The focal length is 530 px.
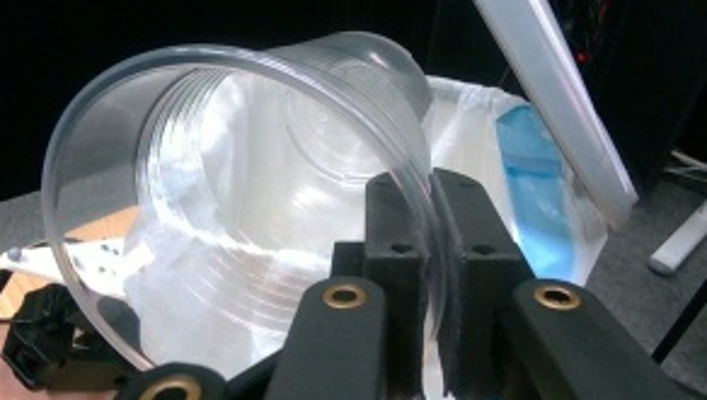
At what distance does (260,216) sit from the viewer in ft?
0.570

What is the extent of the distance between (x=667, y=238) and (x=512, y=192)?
5.273ft

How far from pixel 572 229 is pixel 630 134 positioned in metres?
1.761

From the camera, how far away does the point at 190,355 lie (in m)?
0.161

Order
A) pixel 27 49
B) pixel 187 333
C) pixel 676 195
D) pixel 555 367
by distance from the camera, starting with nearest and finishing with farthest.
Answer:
pixel 555 367
pixel 187 333
pixel 27 49
pixel 676 195

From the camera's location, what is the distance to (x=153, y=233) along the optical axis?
16.7 centimetres

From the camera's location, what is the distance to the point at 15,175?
4.286ft

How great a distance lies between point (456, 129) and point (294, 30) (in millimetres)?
1260

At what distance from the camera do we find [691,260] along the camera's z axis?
1479 millimetres

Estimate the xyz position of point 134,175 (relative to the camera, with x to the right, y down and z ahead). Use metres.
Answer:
(-0.067, -0.008, 0.163)

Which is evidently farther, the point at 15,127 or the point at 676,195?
the point at 676,195

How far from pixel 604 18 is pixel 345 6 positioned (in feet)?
3.104

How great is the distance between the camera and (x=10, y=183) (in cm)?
131.3

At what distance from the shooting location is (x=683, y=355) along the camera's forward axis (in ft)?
3.924

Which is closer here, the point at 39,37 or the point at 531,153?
the point at 531,153

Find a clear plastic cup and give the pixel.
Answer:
[243,180]

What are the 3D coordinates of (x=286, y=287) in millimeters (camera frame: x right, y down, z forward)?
(-21, 28, 169)

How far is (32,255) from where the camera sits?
29.5 centimetres
